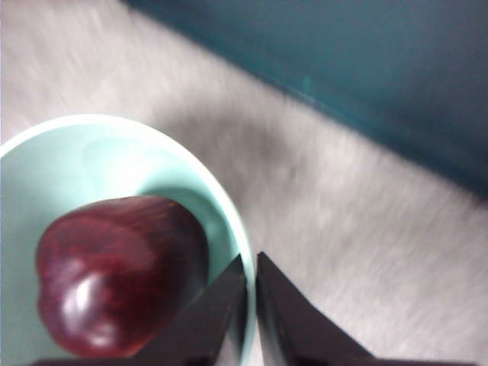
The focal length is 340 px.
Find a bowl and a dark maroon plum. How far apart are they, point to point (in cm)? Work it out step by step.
Bowl: at (70, 162), depth ≈ 14.5 cm
Dark maroon plum: at (123, 262), depth ≈ 11.2 cm
Difference in the image plane ≈ 4.8 cm
Depth difference = 14.5 − 11.2 = 3.3 cm
Total distance = √(difference in the image plane² + depth difference²) = √(4.8² + 3.3²) = 5.8 cm
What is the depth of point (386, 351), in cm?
15.4
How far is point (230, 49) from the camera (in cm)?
16.6
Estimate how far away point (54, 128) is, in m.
0.124
